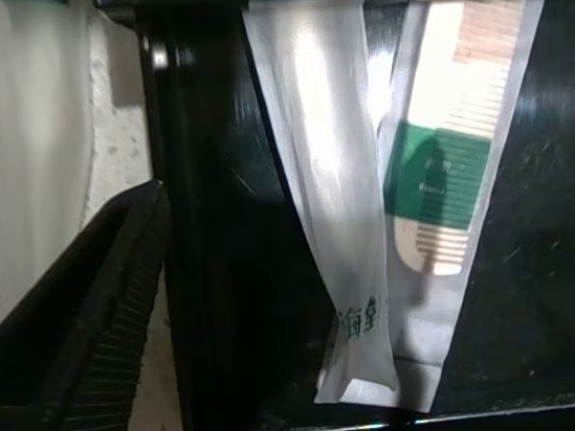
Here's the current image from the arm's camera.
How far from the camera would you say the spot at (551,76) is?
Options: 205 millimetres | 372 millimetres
205 millimetres
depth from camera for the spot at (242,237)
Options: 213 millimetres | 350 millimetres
213 millimetres
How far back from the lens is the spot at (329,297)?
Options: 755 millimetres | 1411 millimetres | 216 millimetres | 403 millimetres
216 millimetres
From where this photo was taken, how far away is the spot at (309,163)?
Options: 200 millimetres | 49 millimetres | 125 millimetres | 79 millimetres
200 millimetres
